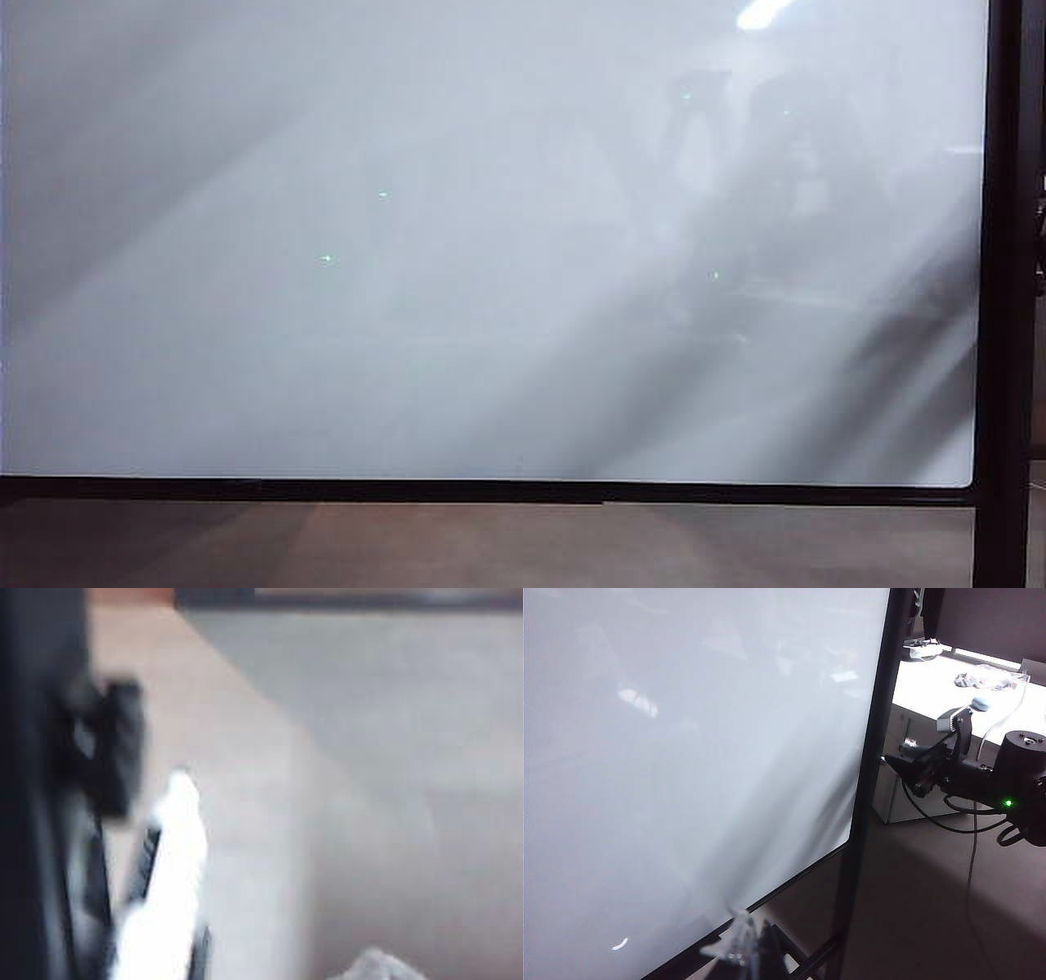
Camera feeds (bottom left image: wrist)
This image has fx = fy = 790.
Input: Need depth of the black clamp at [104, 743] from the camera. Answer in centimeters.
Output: About 11.2 centimeters.
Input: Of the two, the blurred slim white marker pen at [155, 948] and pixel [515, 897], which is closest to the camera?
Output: It looks like the blurred slim white marker pen at [155, 948] is nearer.
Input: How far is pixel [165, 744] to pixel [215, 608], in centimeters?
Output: They're about 106.8 centimeters apart.
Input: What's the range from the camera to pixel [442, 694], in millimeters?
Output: The camera is 2282 millimeters from pixel [442, 694].
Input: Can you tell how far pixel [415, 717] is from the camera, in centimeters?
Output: Pixel [415, 717] sits about 215.7 centimeters away.
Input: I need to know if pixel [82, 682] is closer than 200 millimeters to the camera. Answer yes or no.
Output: yes
